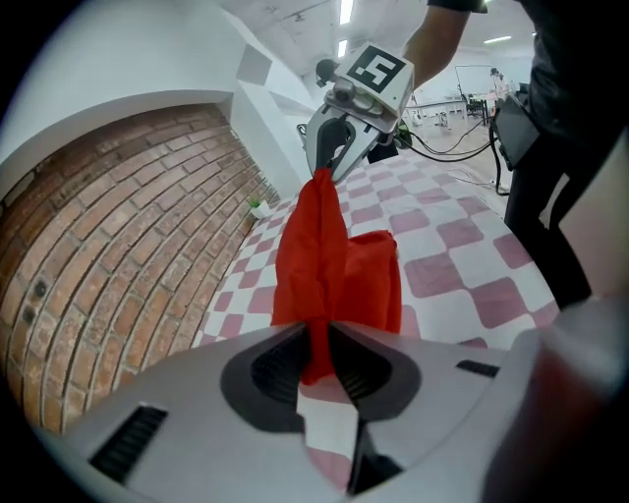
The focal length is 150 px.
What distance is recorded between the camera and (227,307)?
1.214ft

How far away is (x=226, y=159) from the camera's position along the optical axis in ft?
2.021

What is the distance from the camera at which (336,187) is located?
57.1 cm

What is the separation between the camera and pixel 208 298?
1.407 feet

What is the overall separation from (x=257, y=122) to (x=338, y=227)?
93.5 cm

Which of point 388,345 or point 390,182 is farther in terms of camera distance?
point 390,182

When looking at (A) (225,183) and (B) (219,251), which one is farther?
(A) (225,183)

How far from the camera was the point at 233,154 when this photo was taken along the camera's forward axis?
66.4cm

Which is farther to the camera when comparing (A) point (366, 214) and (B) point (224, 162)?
(B) point (224, 162)

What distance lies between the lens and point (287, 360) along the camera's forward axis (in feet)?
0.257

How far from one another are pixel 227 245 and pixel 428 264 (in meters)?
0.647

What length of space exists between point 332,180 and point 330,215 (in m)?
0.064

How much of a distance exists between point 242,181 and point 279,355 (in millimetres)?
847

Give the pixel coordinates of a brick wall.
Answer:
(127,245)

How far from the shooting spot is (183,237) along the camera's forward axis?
394mm

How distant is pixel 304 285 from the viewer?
0.124 meters

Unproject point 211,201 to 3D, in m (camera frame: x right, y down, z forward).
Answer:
(-0.424, -0.198, 0.518)

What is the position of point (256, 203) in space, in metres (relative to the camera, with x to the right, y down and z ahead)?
(-0.292, -0.228, 0.680)
